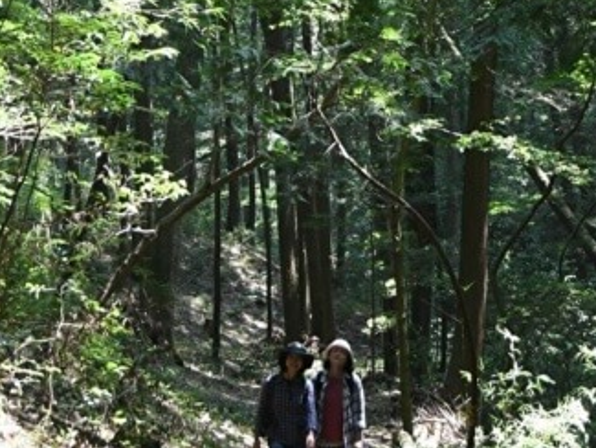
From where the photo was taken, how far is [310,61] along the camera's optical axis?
502 inches

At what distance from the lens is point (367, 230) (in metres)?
31.1

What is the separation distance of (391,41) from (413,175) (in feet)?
39.9

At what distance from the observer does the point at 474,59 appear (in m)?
15.7

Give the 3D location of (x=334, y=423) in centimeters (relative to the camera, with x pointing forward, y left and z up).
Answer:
(1144, -41, -225)

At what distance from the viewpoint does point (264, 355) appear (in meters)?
32.2

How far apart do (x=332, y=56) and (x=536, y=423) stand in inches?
224

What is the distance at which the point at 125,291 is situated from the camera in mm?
15043

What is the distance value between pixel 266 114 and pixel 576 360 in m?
9.17

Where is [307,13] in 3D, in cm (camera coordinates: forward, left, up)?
(1463, -13, 296)

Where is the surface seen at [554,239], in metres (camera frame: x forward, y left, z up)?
(27.31, -6.86, -0.42)

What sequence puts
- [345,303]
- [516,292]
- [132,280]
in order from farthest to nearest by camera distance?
[345,303]
[516,292]
[132,280]

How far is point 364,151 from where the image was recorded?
26.6 metres

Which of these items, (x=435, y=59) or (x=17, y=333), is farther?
(x=435, y=59)

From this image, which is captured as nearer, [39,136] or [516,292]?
[39,136]

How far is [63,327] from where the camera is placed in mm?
9940

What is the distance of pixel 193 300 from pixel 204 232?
8670 millimetres

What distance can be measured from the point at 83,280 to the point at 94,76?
129 inches

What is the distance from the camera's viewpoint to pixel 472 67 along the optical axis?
1648 cm

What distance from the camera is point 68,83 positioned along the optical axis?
7452 mm

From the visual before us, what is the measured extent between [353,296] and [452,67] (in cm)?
1967

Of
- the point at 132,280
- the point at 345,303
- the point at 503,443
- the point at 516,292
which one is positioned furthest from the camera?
the point at 345,303

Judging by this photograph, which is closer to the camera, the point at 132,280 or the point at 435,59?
the point at 435,59
